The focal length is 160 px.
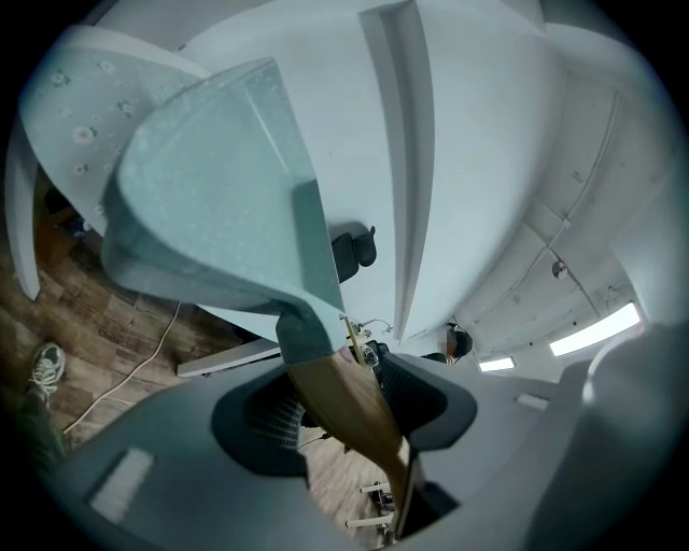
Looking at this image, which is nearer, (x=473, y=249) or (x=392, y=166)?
(x=392, y=166)

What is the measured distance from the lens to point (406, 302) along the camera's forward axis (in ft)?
6.59

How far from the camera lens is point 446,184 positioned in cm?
70.4

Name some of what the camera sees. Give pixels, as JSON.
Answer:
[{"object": "pan", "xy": [215, 203]}, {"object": "handle", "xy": [341, 387]}]

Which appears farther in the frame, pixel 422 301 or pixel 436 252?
pixel 422 301

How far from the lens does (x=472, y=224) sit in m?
1.04

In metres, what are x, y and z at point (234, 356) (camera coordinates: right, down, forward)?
(-0.372, 0.279, 0.459)

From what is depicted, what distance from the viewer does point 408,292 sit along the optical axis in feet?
5.80

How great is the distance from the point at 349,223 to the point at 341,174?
28.5 cm

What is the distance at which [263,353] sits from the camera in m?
0.45

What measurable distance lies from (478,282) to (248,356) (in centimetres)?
312.4

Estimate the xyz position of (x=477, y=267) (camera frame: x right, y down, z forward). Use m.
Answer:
(1.706, -0.099, 1.728)

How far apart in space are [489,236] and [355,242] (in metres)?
1.44

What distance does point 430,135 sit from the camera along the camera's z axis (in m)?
0.52

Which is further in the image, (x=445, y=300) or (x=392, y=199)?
(x=445, y=300)

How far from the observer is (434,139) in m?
0.51

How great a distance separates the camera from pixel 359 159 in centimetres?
65.5

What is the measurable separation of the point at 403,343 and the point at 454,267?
3.04m
